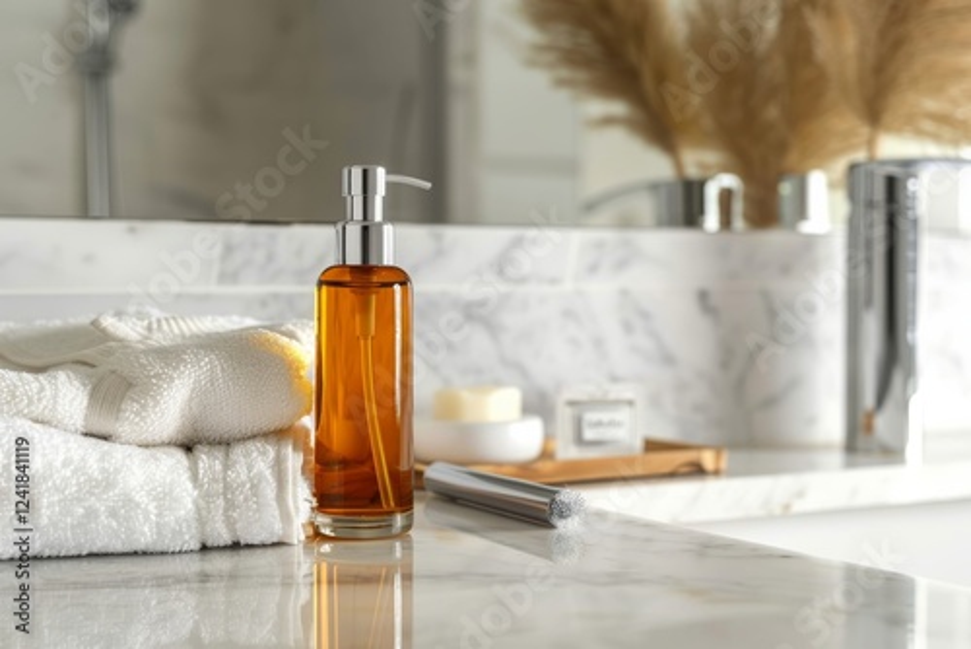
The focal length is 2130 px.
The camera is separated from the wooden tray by 1.40 m.
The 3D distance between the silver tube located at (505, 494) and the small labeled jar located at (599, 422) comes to 0.27 m.
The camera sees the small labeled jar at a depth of 1.42 m.
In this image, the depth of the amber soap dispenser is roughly 1.10 m.
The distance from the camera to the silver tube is 1.16 m.
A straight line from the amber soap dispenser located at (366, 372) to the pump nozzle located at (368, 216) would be 0.08 m long.
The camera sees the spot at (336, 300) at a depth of 1.10 m.
